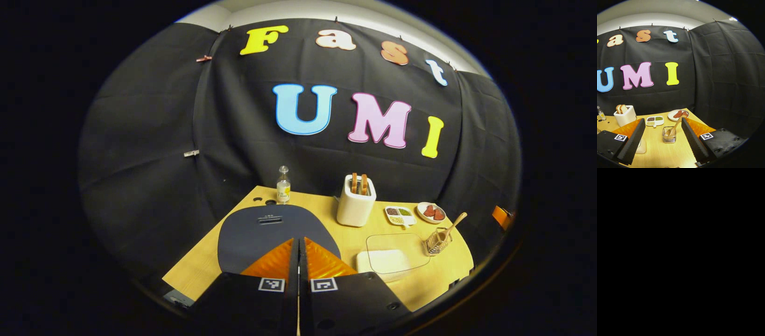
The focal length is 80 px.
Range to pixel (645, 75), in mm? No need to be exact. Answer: approximately 758 millimeters
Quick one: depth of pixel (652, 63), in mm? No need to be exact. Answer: approximately 801 millimeters
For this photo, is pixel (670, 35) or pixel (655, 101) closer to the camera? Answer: pixel (655, 101)
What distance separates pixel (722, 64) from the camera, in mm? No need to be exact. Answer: approximately 828 millimeters
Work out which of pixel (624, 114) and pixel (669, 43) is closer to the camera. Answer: pixel (624, 114)
